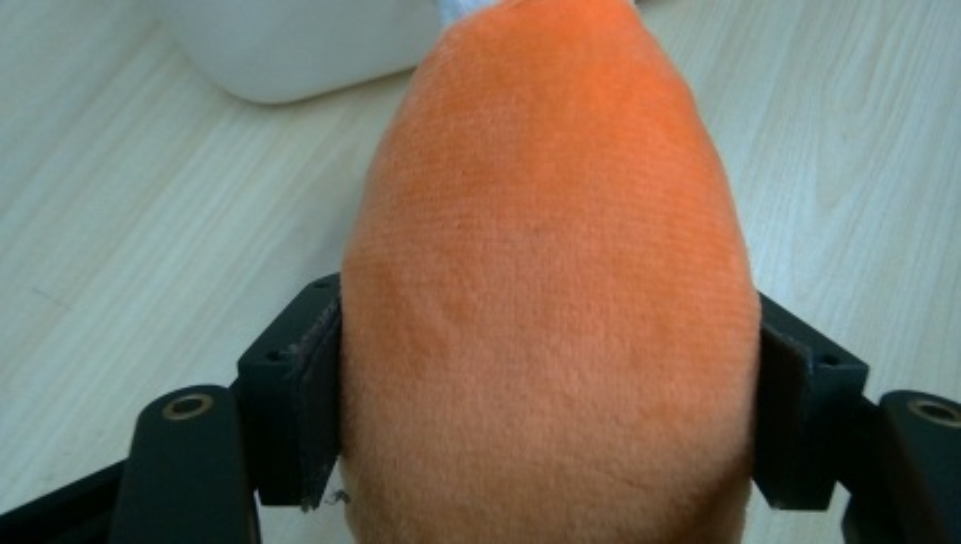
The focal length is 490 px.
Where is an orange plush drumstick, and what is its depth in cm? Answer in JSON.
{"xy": [545, 282], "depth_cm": 6.8}
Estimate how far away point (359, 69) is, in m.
0.201
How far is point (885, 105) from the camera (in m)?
0.220
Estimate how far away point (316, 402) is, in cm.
7.3
